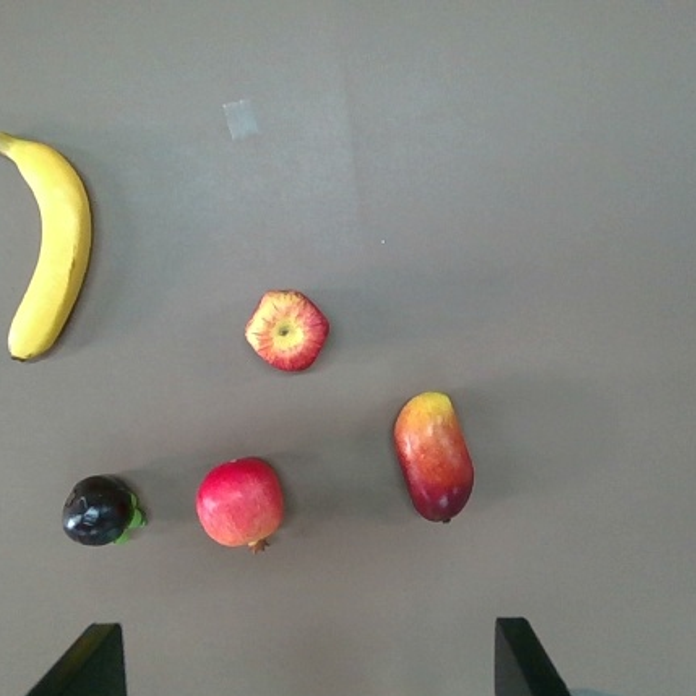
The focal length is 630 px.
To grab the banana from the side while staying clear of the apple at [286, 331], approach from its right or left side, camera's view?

Left.

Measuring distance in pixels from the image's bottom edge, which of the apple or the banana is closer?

The apple.

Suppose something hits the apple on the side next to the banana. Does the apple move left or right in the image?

Right.

